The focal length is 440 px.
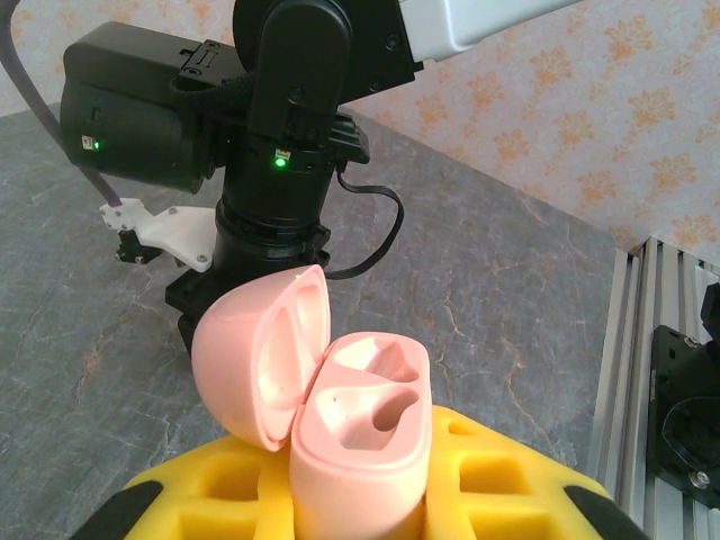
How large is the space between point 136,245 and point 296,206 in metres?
0.12

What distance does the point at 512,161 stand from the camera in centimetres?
70.5

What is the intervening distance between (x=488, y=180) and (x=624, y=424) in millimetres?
388

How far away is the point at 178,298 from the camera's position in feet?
0.83

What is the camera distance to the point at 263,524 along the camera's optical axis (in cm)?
5.4

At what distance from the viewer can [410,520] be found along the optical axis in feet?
0.19

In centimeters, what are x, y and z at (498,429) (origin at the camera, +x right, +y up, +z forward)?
(11.8, -12.9, 36.0)

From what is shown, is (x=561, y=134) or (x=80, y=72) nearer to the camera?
(x=80, y=72)

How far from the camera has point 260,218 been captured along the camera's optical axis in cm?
23.2

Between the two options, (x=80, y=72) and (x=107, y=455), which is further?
(x=107, y=455)

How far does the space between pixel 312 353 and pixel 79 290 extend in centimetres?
35.3

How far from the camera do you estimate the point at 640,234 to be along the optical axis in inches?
26.16

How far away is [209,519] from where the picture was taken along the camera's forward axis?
0.183 ft

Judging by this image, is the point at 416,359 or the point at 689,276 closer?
the point at 416,359

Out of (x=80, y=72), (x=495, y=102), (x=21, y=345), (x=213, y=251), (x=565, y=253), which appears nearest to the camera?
(x=80, y=72)

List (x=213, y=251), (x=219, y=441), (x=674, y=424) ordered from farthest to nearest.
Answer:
(x=674, y=424) > (x=213, y=251) > (x=219, y=441)

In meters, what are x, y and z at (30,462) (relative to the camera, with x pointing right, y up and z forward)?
(-0.197, -0.117, 0.267)

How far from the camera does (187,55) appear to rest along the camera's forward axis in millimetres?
201

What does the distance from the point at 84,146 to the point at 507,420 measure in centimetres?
35.3

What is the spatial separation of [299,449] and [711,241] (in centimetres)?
76.6

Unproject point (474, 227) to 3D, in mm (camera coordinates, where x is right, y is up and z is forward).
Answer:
(153, 55, 565)

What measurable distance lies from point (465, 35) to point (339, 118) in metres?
0.07

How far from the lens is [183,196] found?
479 mm
